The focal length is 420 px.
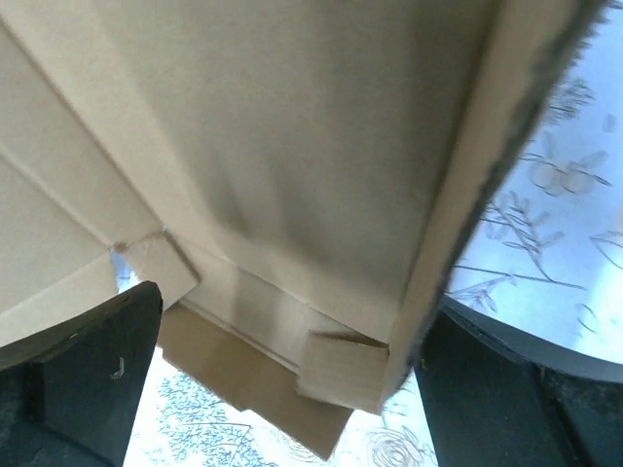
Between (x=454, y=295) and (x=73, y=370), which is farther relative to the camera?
(x=454, y=295)

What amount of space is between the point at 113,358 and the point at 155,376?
0.465 ft

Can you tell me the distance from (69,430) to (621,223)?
0.179 m

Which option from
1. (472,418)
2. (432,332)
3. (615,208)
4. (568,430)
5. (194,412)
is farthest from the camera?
(194,412)

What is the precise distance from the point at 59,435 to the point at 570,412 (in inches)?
3.57

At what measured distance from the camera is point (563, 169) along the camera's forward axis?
158mm

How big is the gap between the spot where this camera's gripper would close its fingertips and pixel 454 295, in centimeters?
7.4

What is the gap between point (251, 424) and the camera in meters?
0.212

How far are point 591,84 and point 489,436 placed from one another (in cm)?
13.0

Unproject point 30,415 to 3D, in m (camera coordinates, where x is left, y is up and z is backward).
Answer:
(0.050, -0.032, -0.070)

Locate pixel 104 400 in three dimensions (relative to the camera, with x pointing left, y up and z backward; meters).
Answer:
(0.051, -0.041, -0.099)

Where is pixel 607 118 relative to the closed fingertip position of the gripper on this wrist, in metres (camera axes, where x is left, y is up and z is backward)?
(-0.114, 0.060, -0.004)

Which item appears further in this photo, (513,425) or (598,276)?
(598,276)

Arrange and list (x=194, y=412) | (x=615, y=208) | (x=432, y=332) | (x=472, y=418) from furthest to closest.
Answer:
(x=194, y=412) → (x=615, y=208) → (x=432, y=332) → (x=472, y=418)

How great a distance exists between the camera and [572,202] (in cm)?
15.8

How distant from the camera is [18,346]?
0.085 metres

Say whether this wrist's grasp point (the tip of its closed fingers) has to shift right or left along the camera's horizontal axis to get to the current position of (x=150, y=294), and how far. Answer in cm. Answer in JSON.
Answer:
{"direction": "left", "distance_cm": 4.1}

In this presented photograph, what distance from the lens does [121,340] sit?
110mm

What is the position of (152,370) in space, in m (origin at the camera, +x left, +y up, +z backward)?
(0.091, -0.078, -0.233)

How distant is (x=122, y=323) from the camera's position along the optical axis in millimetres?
110

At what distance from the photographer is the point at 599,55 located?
0.153 meters

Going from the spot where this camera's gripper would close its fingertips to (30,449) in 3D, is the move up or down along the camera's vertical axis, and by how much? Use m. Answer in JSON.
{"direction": "down", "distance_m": 0.018}

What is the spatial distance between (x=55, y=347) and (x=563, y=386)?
92mm

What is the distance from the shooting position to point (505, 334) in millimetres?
96

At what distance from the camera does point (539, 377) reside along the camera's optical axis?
0.072m

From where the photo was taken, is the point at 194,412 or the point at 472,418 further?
the point at 194,412
